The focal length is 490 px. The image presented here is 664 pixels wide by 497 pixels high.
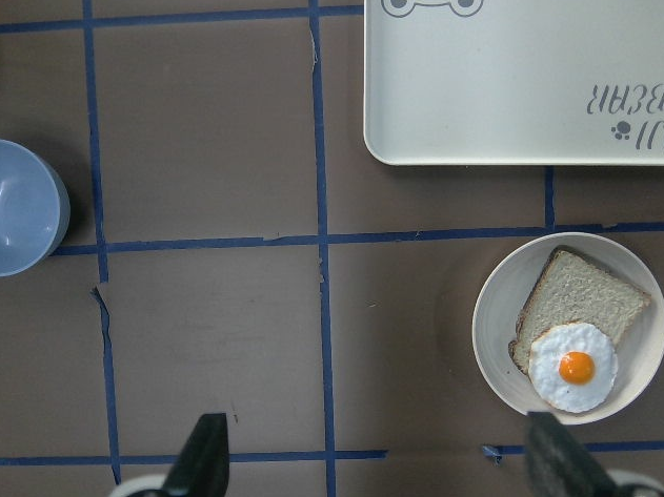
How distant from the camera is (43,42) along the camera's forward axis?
519 mm

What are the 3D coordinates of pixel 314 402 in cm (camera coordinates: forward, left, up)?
(53.3, 2.0, -16.9)

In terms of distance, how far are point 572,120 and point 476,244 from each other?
0.532 ft

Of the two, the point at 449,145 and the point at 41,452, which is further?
the point at 41,452

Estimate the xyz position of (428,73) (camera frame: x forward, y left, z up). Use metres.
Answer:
(0.509, -0.101, 0.183)

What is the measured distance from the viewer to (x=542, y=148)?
1.667 ft

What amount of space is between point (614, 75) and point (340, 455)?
19.55 inches

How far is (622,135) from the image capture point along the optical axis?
50.5cm

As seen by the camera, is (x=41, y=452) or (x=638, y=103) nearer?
(x=638, y=103)

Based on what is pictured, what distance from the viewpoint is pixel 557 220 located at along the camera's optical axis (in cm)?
51.3

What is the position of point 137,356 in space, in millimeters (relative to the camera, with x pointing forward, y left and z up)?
(536, 213, -119)

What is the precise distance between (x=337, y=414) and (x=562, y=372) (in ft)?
0.778

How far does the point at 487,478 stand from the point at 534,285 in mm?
218

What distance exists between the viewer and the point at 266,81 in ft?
1.690

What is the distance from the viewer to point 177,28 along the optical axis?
51.5 cm

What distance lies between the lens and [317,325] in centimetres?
52.8

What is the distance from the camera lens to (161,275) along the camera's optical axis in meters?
0.530

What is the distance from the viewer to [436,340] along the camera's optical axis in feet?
1.717

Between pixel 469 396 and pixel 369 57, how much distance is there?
1.233 feet

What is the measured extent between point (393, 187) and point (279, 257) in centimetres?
14.3
